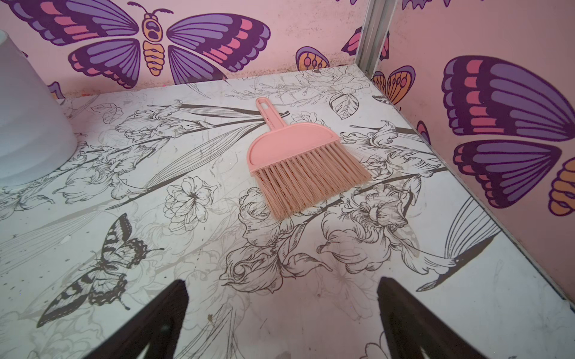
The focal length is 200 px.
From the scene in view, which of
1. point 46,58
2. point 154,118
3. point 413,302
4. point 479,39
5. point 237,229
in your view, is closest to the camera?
point 413,302

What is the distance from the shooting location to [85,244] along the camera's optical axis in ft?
0.623

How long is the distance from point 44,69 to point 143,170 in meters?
0.304

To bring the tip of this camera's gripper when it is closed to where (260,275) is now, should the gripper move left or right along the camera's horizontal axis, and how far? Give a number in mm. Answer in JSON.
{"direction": "left", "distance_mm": 20}

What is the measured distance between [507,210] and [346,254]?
20.8 cm

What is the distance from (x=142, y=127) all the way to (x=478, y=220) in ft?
1.380

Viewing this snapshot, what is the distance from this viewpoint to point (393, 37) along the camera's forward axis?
0.356 metres

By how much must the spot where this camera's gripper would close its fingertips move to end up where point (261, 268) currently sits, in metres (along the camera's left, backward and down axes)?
(0.018, -0.079, 0.024)

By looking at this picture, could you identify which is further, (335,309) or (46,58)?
(46,58)

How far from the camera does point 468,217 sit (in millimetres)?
199

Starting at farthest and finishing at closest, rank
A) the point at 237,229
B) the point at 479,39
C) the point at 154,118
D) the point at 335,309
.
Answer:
the point at 154,118, the point at 479,39, the point at 237,229, the point at 335,309

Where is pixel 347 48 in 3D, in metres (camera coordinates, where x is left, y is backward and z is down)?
(-0.132, -0.410, -0.243)

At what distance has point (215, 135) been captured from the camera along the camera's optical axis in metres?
0.281

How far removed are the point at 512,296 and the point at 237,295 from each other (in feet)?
0.713

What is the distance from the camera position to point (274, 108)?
303 mm

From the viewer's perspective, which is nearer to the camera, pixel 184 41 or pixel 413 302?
pixel 413 302

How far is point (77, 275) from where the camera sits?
0.173 metres

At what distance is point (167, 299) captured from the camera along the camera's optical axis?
82 mm

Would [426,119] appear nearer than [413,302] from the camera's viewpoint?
No

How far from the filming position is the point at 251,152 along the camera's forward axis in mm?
249

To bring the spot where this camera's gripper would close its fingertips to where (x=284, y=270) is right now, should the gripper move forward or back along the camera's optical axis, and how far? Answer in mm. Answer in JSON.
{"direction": "forward", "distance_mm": 78}

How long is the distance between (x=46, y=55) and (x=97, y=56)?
0.233ft

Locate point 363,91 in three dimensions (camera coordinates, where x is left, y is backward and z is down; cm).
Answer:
(-13.5, -33.9, -13.3)

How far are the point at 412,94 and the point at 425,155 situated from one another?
13.9 cm

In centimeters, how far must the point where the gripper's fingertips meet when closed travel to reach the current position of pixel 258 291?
8.0

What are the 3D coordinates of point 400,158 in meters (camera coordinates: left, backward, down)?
(-0.146, -0.248, -0.020)

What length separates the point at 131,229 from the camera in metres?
0.198
